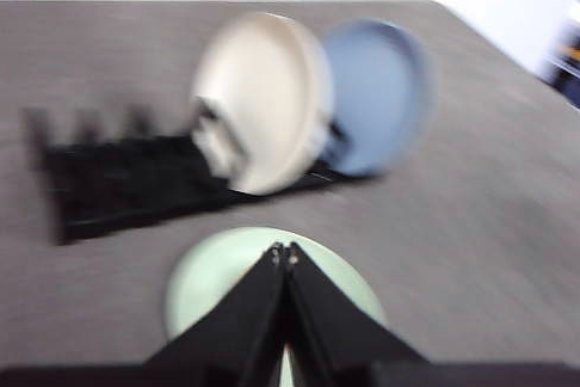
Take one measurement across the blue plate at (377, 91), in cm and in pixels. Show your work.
True span ≈ 19.7 cm
Edges: (374, 175), (375, 21)
Span in the image = √((375 - 374)² + (175 - 21)²) = 154 px
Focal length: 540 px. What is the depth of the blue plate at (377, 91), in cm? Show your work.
Distance from the camera = focal length · true span / span in the image = 540 · 19.7 / 154 = 69.1 cm
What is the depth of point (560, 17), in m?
1.603
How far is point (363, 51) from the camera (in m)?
0.701
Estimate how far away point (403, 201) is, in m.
0.703
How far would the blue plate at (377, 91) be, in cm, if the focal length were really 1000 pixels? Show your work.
Distance from the camera = focal length · true span / span in the image = 1000 · 19.7 / 154 = 127.9 cm
